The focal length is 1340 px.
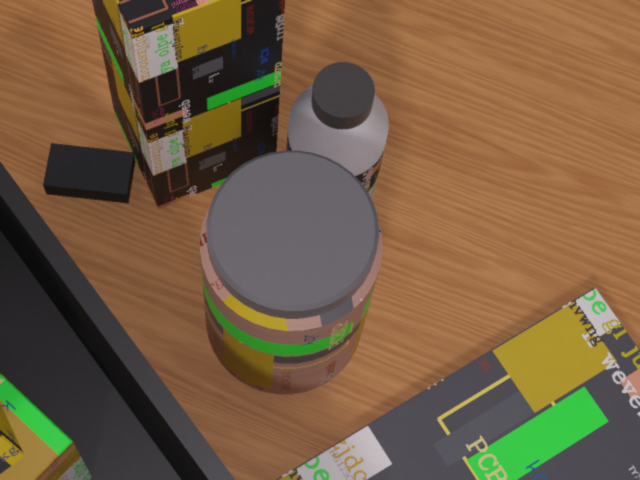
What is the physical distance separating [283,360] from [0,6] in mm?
293

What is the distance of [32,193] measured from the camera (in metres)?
0.74

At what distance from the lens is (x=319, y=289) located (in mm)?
585

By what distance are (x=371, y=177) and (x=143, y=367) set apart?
17.6 centimetres

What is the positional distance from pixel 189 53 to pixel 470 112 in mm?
228

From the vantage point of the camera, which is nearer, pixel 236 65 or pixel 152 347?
pixel 236 65

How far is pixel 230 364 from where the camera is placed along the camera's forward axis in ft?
2.26

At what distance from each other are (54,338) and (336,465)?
16.4 centimetres

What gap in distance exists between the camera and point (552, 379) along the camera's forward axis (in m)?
0.70

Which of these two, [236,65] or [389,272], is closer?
[236,65]

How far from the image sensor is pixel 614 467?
0.69 metres

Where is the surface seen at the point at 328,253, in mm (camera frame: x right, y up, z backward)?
(4, -6, -592)

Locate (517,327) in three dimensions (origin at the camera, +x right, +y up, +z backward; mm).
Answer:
(107, -48, -729)

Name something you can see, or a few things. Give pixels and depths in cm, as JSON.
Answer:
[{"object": "jar", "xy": [288, 270], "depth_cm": 58.8}]

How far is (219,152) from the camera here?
2.329 feet

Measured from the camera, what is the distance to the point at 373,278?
1.997ft

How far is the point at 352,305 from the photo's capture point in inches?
23.76
